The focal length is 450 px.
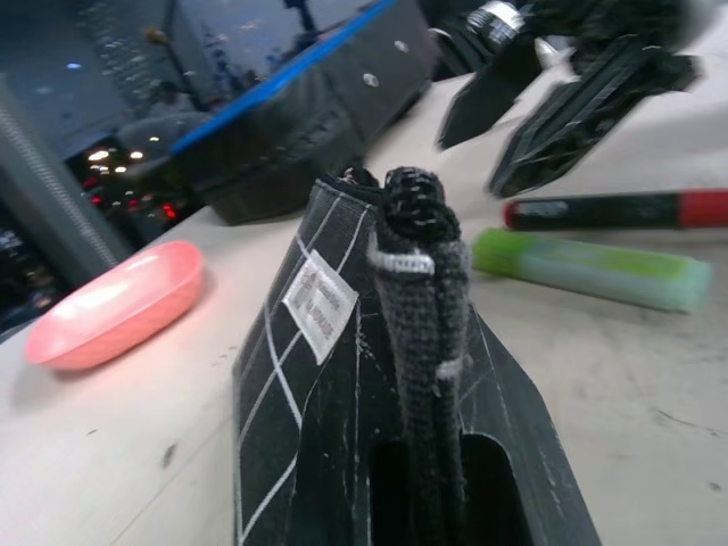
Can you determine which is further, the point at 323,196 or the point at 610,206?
the point at 610,206

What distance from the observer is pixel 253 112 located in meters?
0.390

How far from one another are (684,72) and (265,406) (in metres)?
0.198

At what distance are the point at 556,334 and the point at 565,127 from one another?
86 millimetres

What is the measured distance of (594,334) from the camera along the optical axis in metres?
0.186

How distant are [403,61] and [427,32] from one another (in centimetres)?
8.4

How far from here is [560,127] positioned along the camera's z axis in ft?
0.593

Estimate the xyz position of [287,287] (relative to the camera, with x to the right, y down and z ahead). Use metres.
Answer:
(-0.028, 0.003, 0.169)

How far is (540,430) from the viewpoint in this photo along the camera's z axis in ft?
0.209

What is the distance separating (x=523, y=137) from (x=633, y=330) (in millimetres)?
91

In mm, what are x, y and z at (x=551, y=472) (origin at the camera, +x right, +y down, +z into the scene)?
(25, 25, 59)

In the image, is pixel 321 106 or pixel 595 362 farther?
pixel 321 106

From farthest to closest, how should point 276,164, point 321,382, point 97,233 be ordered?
1. point 97,233
2. point 276,164
3. point 321,382

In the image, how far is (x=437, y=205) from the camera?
0.197ft

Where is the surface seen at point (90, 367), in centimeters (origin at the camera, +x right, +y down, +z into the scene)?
(-20.8, 6.7, 34.1)

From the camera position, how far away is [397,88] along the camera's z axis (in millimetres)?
515

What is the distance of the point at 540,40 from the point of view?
224mm

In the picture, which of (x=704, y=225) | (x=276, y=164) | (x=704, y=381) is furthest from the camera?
(x=276, y=164)

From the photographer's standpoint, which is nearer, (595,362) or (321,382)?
(321,382)

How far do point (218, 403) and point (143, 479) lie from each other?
0.161 feet

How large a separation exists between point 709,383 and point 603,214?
118mm

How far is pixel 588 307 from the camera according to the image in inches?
7.86

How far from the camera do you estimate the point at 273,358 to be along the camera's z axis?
0.153m
